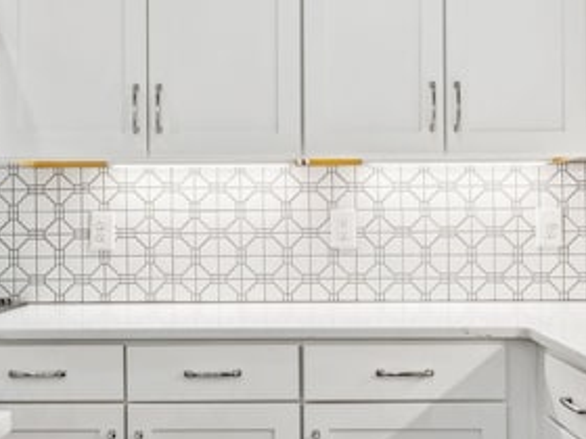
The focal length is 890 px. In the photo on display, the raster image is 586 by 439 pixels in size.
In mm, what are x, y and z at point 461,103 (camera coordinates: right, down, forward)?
(477, -329, 2509)

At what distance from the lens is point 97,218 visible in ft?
9.40

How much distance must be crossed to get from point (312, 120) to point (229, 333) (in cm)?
67

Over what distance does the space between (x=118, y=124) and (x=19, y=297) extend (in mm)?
728

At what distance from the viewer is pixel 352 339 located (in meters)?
2.25

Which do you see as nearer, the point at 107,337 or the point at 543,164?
the point at 107,337

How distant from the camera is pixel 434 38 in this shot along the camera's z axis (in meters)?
2.51

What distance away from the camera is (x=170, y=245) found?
2.85m

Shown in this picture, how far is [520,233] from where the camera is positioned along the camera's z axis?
2823mm

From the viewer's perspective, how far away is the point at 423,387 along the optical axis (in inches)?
88.1

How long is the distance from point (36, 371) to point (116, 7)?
3.41ft

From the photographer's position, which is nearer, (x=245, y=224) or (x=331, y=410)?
(x=331, y=410)

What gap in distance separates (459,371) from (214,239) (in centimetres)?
97

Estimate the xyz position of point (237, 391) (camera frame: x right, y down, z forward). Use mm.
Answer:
(-141, 440, 2255)

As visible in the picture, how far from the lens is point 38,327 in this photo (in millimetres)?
2273

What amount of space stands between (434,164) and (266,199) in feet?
1.79

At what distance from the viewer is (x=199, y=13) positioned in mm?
2527

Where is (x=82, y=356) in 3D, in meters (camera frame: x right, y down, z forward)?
(-0.54, 0.35, 2.27)

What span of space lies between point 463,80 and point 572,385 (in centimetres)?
97

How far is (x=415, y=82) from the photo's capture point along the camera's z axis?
2.51 metres

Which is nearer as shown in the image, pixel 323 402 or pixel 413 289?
pixel 323 402
